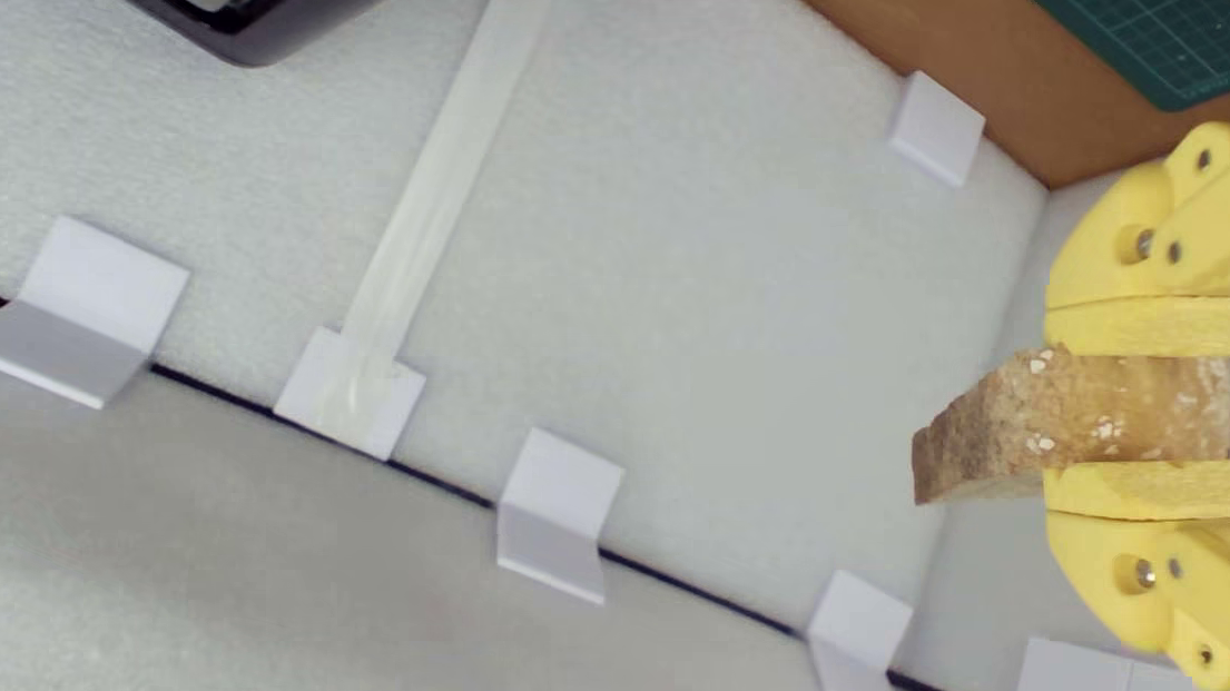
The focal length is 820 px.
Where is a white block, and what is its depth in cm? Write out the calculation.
Position in the image: (936, 131)
Edge pixels: (899, 104), (974, 155)
Size in the image = √((974 - 899)² + (155 - 104)²) = 91 px
Real size ≈ 7.9 cm
Depth = focal length · real size / size in the image = 820 · 7.9 / 91 = 71.2 cm
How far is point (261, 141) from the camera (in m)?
0.493
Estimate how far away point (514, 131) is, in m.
0.551
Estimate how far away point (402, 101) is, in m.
0.522
